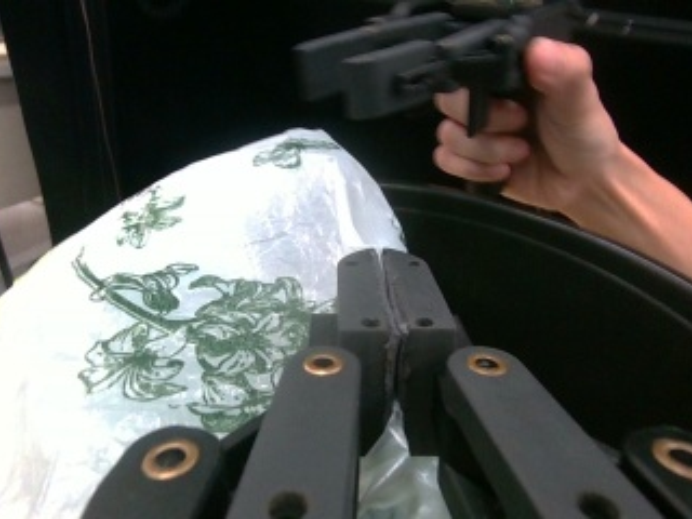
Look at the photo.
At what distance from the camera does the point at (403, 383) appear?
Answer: around 8.4 cm
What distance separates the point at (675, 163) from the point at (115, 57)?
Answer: around 145.4 cm
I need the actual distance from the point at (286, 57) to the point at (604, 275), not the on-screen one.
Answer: around 115.4 cm
